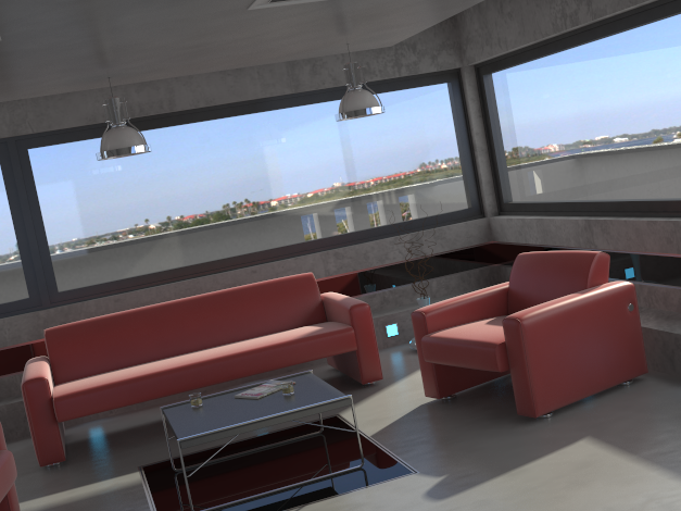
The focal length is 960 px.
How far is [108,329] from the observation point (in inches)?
305

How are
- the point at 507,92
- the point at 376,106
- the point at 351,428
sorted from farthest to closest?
1. the point at 507,92
2. the point at 376,106
3. the point at 351,428

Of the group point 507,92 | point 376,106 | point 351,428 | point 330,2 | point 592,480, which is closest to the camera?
point 592,480

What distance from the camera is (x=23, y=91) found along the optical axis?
272 inches

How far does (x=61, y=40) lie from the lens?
5.09 m

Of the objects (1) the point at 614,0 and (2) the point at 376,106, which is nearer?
(1) the point at 614,0

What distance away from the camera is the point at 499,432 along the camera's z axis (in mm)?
5790

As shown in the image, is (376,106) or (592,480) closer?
(592,480)

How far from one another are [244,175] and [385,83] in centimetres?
162

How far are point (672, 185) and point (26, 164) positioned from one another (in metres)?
5.31

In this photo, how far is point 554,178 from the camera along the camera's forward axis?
8444 mm

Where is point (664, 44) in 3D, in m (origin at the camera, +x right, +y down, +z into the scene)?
(2.24, -1.47, 6.58)

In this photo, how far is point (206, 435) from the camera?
5356 mm

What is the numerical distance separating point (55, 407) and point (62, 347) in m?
0.91

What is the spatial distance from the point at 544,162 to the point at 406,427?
3.33 m

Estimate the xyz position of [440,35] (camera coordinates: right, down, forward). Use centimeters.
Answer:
(97, -212, 927)

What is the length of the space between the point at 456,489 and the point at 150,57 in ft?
11.0

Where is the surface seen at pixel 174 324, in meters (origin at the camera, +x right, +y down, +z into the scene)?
(-1.34, 0.56, 7.85)

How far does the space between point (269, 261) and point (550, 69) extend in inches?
121

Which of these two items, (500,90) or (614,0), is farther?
(500,90)

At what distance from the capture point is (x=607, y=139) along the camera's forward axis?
7501 millimetres

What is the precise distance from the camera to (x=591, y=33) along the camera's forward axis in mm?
7326

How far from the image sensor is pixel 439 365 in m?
6.64
